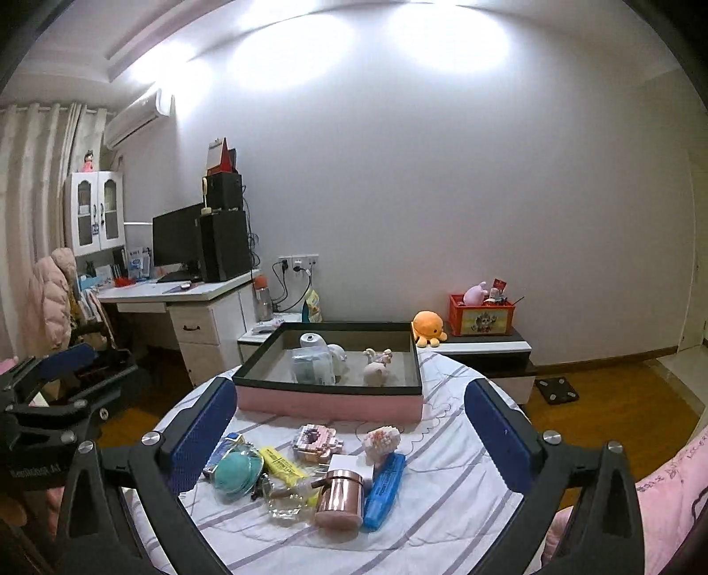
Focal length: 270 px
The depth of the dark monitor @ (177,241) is 1.48 m.
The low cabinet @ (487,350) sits 1.12 m from the camera.
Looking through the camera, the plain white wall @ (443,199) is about 1.32 m away.
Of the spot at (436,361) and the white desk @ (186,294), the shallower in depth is the spot at (436,361).
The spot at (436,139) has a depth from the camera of 1.23 m.
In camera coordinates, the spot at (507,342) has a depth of 1.16 m.
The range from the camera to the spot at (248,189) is 1.48 m.
